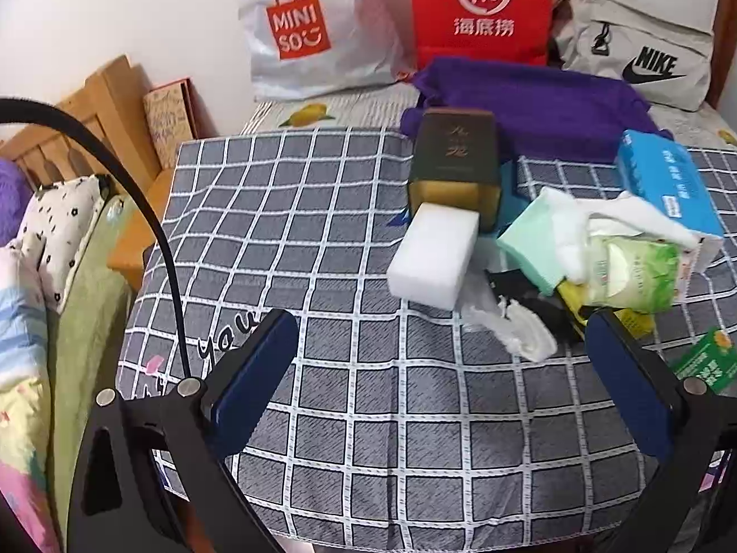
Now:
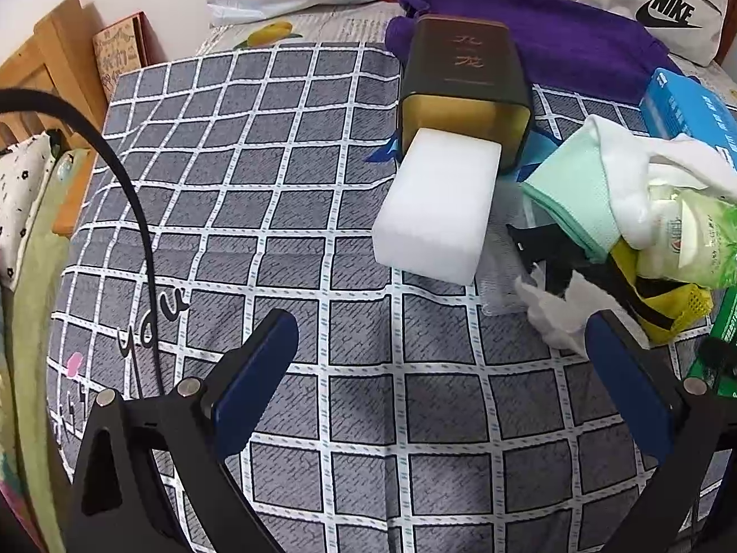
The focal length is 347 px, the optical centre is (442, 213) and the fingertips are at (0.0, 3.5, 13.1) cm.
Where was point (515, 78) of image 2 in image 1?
[491, 162]
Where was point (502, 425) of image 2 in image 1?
[470, 404]
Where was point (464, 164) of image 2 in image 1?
[451, 229]
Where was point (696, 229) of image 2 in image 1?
[623, 267]
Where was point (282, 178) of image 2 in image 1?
[326, 237]
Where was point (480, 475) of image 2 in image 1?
[453, 438]
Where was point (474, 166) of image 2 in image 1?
[458, 229]
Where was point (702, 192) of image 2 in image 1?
[634, 237]
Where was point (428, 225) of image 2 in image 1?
[423, 270]
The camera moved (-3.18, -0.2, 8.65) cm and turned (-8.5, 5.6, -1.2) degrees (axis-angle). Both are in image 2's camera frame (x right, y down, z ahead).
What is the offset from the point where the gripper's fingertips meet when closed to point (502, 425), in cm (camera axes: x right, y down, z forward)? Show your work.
Same point in image 1: (470, 404)
Lens distortion: large, but it mostly cancels out here
Corrected for the turn = (470, 404) rotated by (8.5, -5.6, 1.2) degrees = (432, 341)
Shift in y = 341 - 425 = -84 px
Pixels from centre = 341 - 213 = 128 px
Depth = (focal length * move down - pixels from centre * move ahead) / shift = (347 * (-0.2) - 128 * 8.65) / (-84) = (-69.4 - 1107.2) / (-84) = -1176.6 / (-84) = 14.0 cm
Right of the camera: about 2.8 cm
Down from the camera: about 10.0 cm
Offset = (right, down, depth) - fingertips = (2.8, 10.0, 14.0) - (0.0, 3.5, 13.1) = (2.8, 6.5, 0.9) cm
Between the fingers? no
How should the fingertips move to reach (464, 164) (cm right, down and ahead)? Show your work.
Same point in image 1: (451, 229)
Lens distortion: small
Corrected for the turn = (451, 229) rotated by (8.5, -5.6, 1.2) degrees = (417, 177)
Shift in x = 417 - 464 = -47 px
Pixels from centre = 417 - 442 = -25 px
Depth = (focal length * move right - pixels from centre * move ahead) / shift = (347 * (-3.18) - (-25) * 8.65) / (-47) = (-1103.46 - (-216.25)) / (-47) = -887.21 / (-47) = 18.9 cm
Right of the camera = (x - centre x) * depth / focal length = (464 - 442) * 18.9 / 347 = 1.2 cm
Down from the camera = (y - centre y) * depth / focal length = (164 - 213) * 18.9 / 347 = -2.7 cm
Offset = (right, down, depth) - fingertips = (1.2, -2.7, 18.9) - (0.0, 3.5, 13.1) = (1.2, -6.2, 5.8) cm
Between the fingers? no
